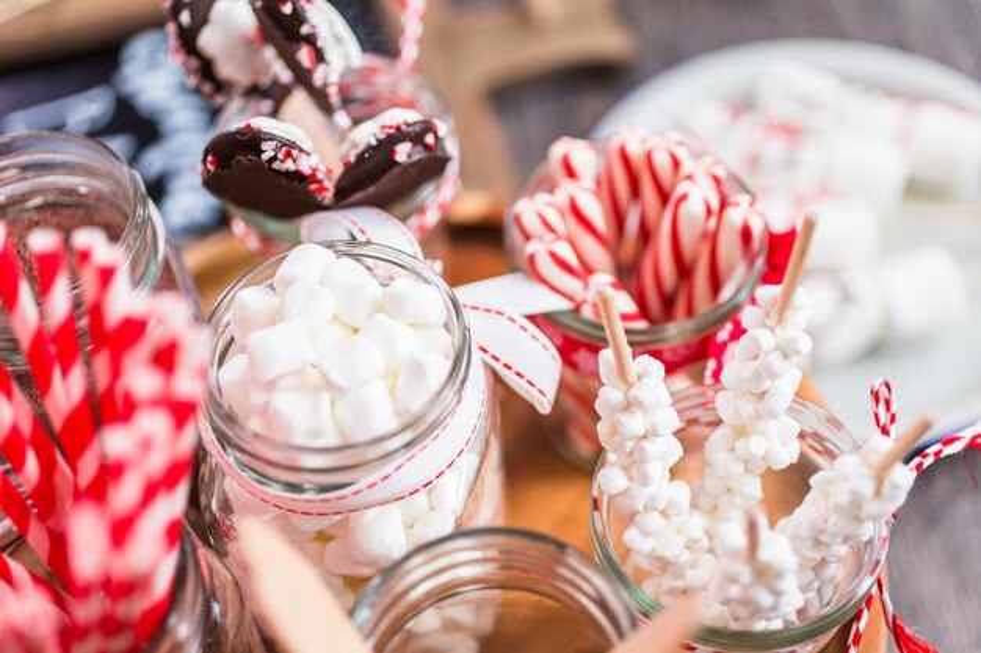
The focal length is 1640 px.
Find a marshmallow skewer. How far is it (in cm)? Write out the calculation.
Position in the image: (796, 265)
Edges: (778, 320), (812, 213)
Size in the image = sqrt((812 - 778)^2 + (320 - 213)^2) = 112 px
Real size: about 2.9 cm
Distance from the camera = focal length * real size / size in the image = 1640 * 2.9 / 112 = 42.5 cm
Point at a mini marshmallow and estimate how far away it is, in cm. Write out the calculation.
Position in the image: (353, 292)
Edges: (340, 259), (364, 321)
Size in the image = sqrt((364 - 340)^2 + (321 - 259)^2) = 66 px
Real size: about 1.9 cm
Distance from the camera = focal length * real size / size in the image = 1640 * 1.9 / 66 = 47.2 cm
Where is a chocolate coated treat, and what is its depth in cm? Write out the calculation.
Position in the image: (265, 173)
Edges: (204, 152), (333, 194)
Size in the image = sqrt((333 - 204)^2 + (194 - 152)^2) = 136 px
Real size: about 4.2 cm
Distance from the camera = focal length * real size / size in the image = 1640 * 4.2 / 136 = 50.6 cm
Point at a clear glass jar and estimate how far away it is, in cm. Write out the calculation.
Position in the image: (356, 470)
Edges: (202, 495), (497, 407)
Size in the image = sqrt((497 - 202)^2 + (495 - 407)^2) = 308 px
Real size: about 8.5 cm
Distance from the camera = focal length * real size / size in the image = 1640 * 8.5 / 308 = 45.3 cm
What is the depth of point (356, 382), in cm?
43.5
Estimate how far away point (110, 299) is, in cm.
40.5
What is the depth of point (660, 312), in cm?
57.9
